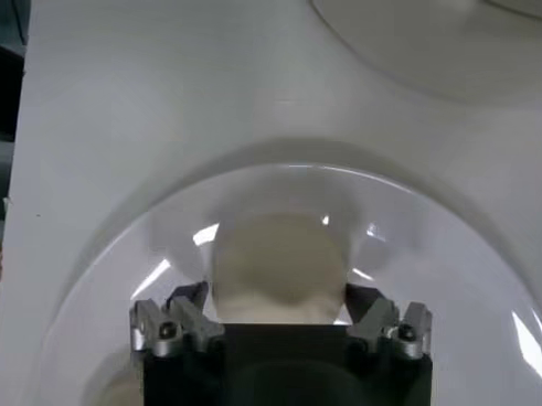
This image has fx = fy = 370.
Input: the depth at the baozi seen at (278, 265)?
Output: About 9.1 in
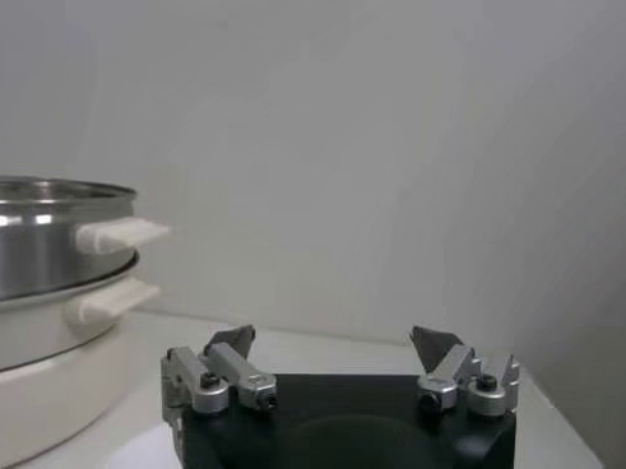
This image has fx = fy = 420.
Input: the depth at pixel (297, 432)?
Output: About 5.2 in
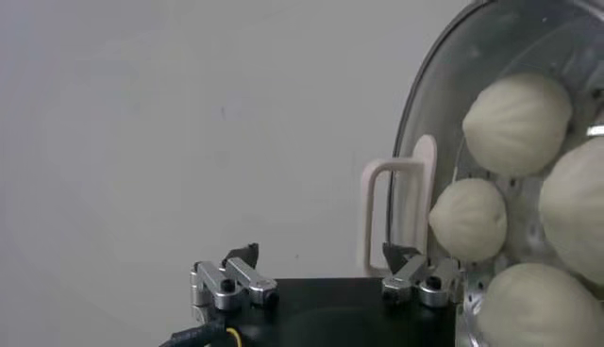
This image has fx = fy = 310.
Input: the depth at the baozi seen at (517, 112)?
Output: About 8.5 in
